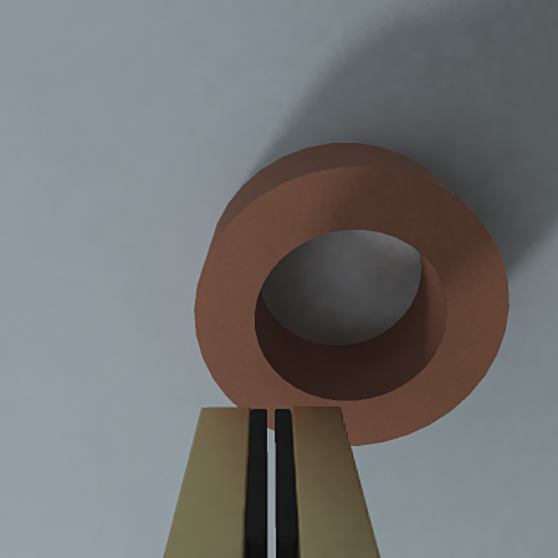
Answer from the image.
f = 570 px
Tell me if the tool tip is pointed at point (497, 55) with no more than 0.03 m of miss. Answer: no
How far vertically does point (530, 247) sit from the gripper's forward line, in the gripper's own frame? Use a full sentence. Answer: In the wrist camera image, the vertical offset of point (530, 247) from the gripper's pointing line is 0.017 m up.
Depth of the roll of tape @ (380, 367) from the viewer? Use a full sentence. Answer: The range from the camera to the roll of tape @ (380, 367) is 0.108 m.
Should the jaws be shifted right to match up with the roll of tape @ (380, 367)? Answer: yes
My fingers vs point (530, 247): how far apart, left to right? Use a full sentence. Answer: Taken left-right from the claw, point (530, 247) is located 0.050 m to the right.
